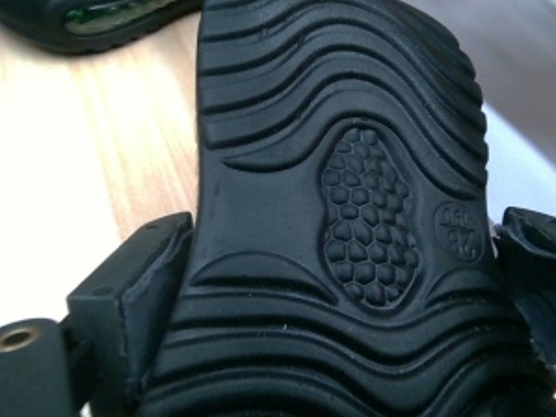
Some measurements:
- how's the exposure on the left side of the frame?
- Overexposed, washed out to white.
- depth of the ribbed sole @ (337, 224)
Answer in cm. Answer in a sentence.
- The depth is 7.4 centimeters.
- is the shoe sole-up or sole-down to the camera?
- The sole is facing the camera.
- Which one's nearer, point (129, 90) or point (458, 116)? Answer in a sentence.
- Point (458, 116) is closest.
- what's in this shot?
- A close-up of the black, wavy-ridged underside of a shoe between dark gripper jaws, with a light wood surface behind it.
- camera to point (361, 164) distance pls
Answer in cm. Answer in a sentence.
- I'd say 7.9 centimeters.
